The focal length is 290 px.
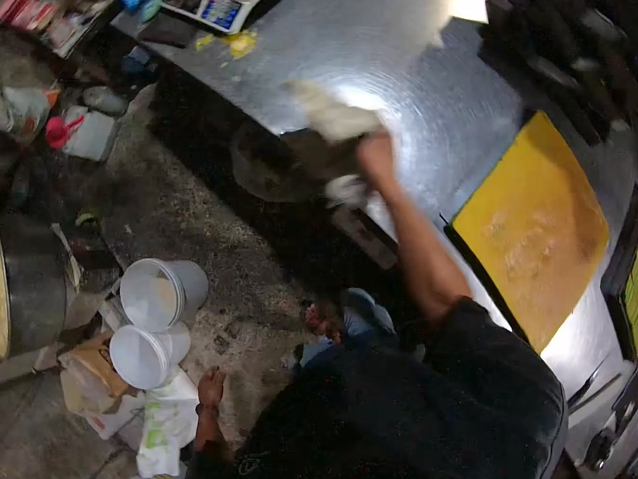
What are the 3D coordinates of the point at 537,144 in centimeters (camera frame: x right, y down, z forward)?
(54.4, -23.3, 53.8)

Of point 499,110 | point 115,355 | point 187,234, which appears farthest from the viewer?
point 187,234

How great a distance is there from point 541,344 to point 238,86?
913mm

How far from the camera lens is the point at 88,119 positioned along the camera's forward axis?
1042 mm

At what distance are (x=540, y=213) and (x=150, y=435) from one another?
1514mm

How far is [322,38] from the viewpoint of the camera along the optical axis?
1.863 ft

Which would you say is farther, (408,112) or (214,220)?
(214,220)

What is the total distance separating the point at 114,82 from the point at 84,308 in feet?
3.973

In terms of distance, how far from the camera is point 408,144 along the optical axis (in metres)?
0.561

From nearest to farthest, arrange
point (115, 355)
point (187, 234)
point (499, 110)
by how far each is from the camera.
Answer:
point (499, 110) → point (115, 355) → point (187, 234)

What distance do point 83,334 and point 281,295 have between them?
1.194 metres

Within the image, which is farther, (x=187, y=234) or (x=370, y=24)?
(x=187, y=234)

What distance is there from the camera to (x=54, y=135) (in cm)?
97.1

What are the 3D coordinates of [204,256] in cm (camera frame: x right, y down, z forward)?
(-55.2, 7.8, 133.4)

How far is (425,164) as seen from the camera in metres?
0.562

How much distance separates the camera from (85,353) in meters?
0.891

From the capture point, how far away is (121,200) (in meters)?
1.320

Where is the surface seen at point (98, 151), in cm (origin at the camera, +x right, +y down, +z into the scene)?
(-117.8, -49.8, 119.8)

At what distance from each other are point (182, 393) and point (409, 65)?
1.519 meters

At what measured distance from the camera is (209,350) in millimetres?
1299

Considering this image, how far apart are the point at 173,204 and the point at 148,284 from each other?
17.42 inches

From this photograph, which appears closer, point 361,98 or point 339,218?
point 361,98

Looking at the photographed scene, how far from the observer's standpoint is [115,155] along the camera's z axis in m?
1.297
